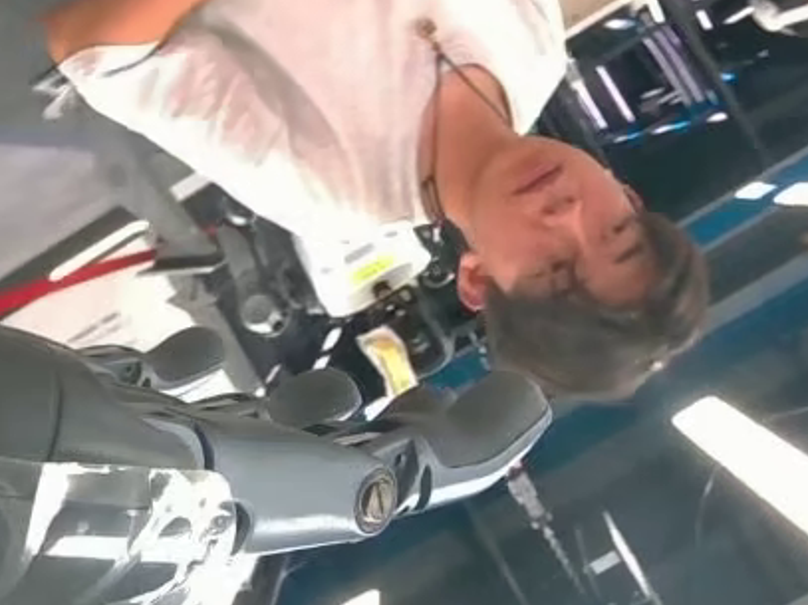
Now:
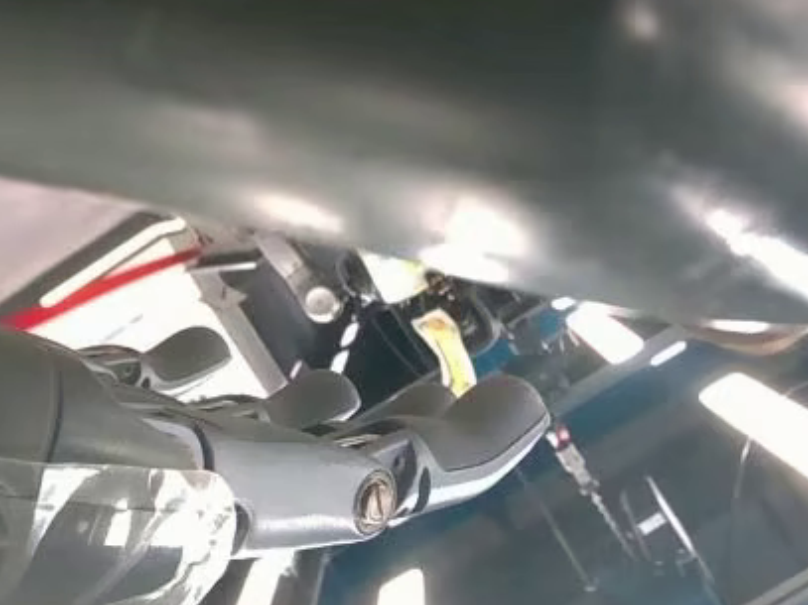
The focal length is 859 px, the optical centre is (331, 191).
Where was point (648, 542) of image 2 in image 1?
[600, 582]
